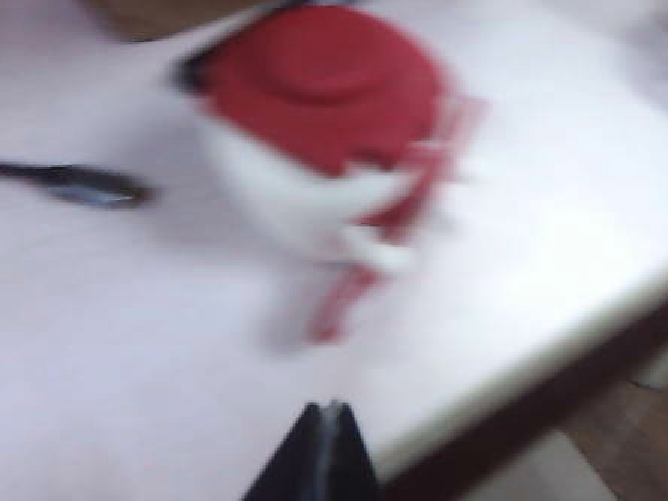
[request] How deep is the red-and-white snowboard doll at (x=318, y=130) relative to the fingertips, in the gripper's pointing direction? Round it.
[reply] About 8 cm.
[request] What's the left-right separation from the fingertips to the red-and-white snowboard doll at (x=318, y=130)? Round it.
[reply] It comes to 1 cm to the left.
